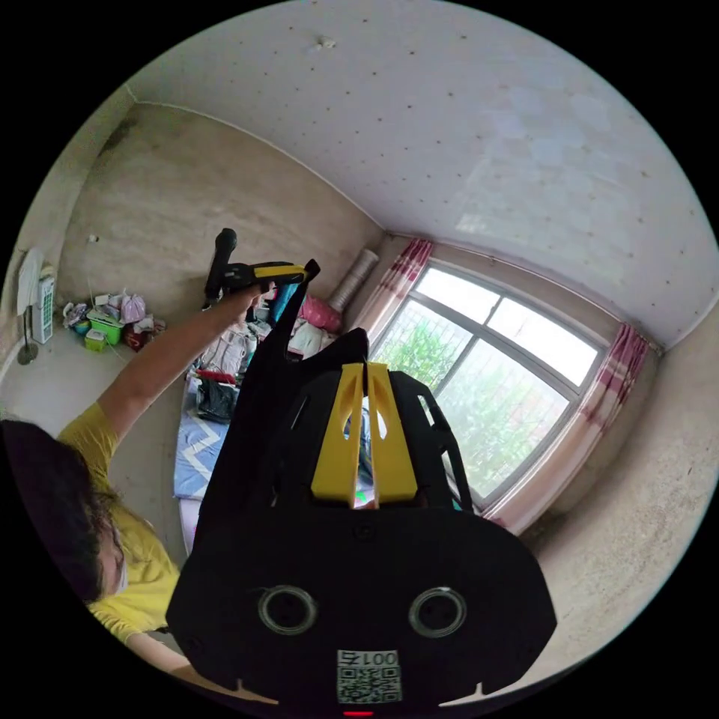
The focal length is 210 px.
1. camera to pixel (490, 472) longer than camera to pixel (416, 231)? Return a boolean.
false
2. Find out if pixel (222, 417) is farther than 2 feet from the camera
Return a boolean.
true
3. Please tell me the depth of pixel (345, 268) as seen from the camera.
10.1 feet
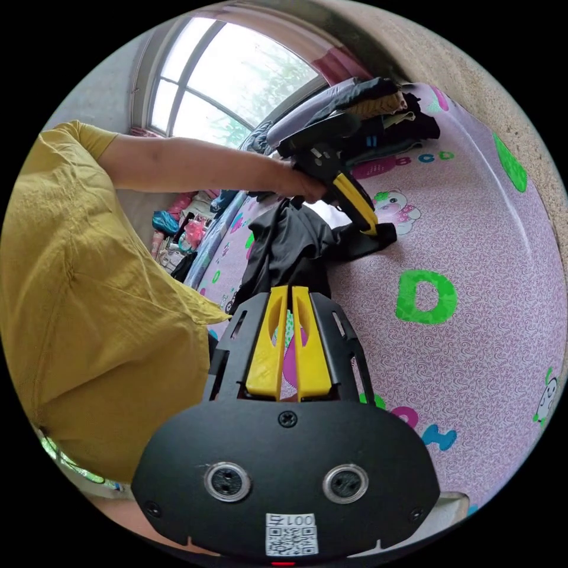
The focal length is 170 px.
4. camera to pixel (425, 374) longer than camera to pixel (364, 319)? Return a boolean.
false
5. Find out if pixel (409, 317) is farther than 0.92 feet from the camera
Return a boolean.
false
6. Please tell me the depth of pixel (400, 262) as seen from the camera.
0.8 feet
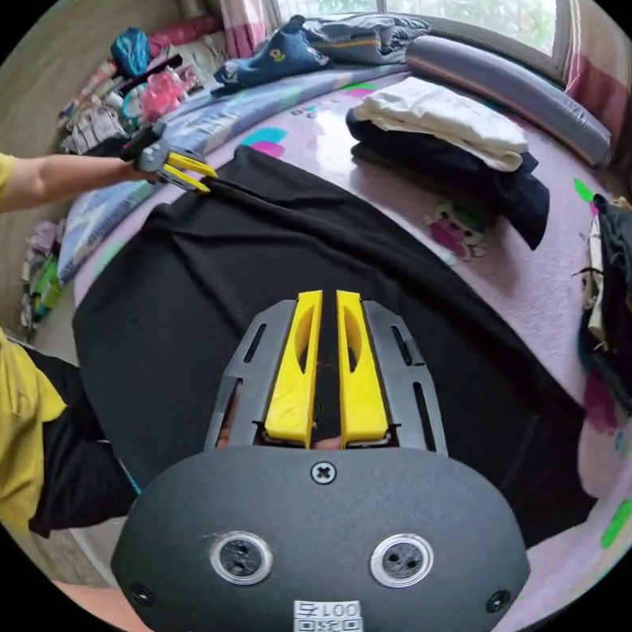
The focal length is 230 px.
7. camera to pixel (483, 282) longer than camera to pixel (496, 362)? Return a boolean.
true
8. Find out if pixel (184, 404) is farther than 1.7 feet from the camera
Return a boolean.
false
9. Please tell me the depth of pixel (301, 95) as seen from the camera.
1.9 feet
